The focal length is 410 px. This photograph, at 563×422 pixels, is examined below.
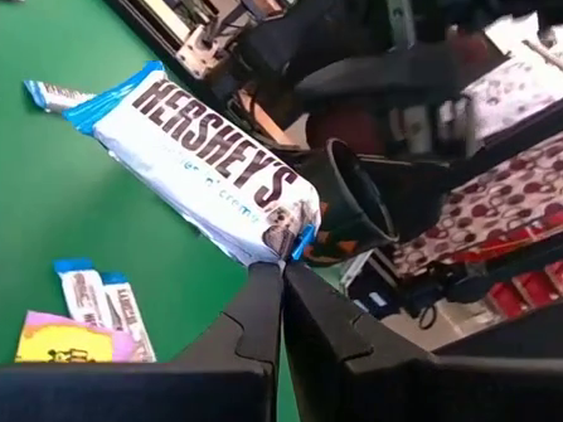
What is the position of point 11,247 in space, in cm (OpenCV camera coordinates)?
(-19.8, 2.7, 28.2)

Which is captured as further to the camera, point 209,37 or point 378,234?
point 209,37

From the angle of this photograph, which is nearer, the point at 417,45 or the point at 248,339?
the point at 248,339

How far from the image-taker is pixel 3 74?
1.153 ft

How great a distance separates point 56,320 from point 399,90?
26.8 centimetres

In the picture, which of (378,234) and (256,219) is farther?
(378,234)

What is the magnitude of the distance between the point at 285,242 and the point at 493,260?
901 millimetres

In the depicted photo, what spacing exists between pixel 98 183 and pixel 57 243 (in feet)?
0.284

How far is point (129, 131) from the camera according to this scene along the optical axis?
0.113m

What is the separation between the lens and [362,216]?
1.726ft

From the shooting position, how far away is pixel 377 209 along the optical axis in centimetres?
67.5

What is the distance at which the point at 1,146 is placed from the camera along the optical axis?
1.034ft

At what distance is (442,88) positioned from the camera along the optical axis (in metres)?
0.200

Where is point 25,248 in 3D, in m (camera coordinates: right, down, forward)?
(-0.193, 0.029, 0.291)

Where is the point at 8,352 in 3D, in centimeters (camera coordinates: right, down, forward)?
(-17.7, 9.1, 24.7)

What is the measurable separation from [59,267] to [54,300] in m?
0.027

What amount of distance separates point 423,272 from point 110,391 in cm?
94.5

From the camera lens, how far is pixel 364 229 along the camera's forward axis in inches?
21.20

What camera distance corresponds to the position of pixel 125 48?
0.540 m

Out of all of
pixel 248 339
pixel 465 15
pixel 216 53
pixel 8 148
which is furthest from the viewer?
pixel 216 53

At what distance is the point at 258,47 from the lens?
0.584 meters

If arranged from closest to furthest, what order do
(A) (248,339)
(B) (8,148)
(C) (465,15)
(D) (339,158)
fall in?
(A) (248,339) < (C) (465,15) < (B) (8,148) < (D) (339,158)

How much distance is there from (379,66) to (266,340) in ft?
0.518
